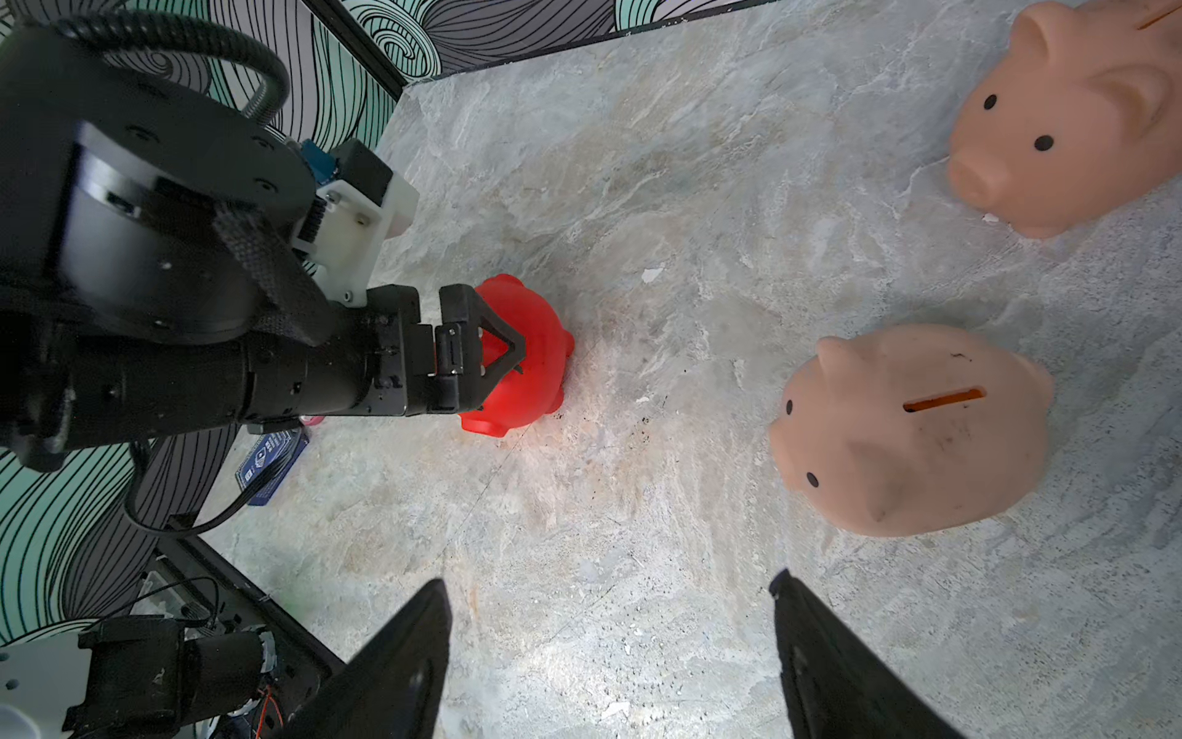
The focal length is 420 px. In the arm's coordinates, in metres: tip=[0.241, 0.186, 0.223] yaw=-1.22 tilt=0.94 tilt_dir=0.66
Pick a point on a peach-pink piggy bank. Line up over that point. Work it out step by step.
Peach-pink piggy bank: at (908, 429)
Where the gripper would land: (730, 576)
Offset right in the image: about 0.098 m
Offset up in the image: about 0.061 m
Image right, in the arm's axes = (cos(yaw), sin(yaw)) = (cos(-1.22), sin(-1.22)) = (0.344, -0.939)
Image up, in the arm's axes = (-sin(yaw), cos(yaw)) = (0.939, 0.344)
Move = offset right * image right + offset up * image up = 0.098 * (0.344, -0.939) + 0.061 * (0.939, 0.344) = (0.091, -0.071) m
Target = tip + move = (0.241, 0.186) + (0.091, -0.071) = (0.332, 0.115) m
Distance to move = sqrt(0.091^2 + (-0.071)^2) = 0.115 m
Already lined up (within 0.02 m)? 0.115 >= 0.02, so no
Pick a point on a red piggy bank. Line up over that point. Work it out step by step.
Red piggy bank: at (527, 396)
Where the gripper would land: (730, 576)
Offset right in the image: about -0.135 m
Offset up in the image: about 0.120 m
Image right, in the arm's axes = (cos(yaw), sin(yaw)) = (cos(-1.22), sin(-1.22)) = (0.344, -0.939)
Image up, in the arm's axes = (-sin(yaw), cos(yaw)) = (0.939, 0.344)
Move = offset right * image right + offset up * image up = -0.135 * (0.344, -0.939) + 0.120 * (0.939, 0.344) = (0.066, 0.168) m
Target = tip + move = (0.241, 0.186) + (0.066, 0.168) = (0.307, 0.354) m
Distance to move = sqrt(0.066^2 + 0.168^2) = 0.180 m
Already lined up (within 0.02 m)? 0.180 >= 0.02, so no
